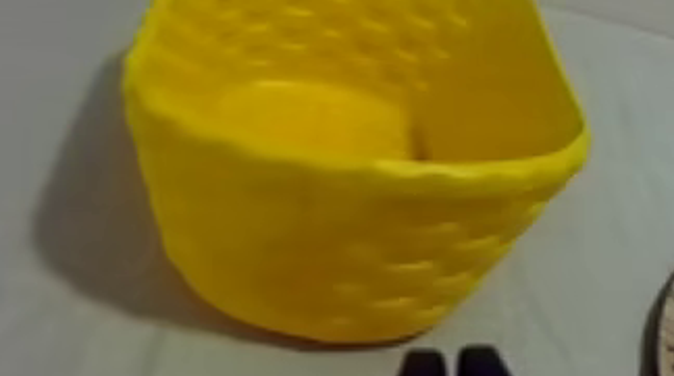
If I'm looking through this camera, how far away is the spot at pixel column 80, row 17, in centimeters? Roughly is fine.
That's 54cm.
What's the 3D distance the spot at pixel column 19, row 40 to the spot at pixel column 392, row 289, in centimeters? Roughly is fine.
Roughly 33cm.
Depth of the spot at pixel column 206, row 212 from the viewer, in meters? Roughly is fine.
I'd estimate 0.30m.
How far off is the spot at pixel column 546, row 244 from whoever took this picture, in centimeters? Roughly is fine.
Estimated at 44cm.
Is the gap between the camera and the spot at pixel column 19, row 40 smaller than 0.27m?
no
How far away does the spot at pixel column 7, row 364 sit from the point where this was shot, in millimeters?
317mm from the camera.
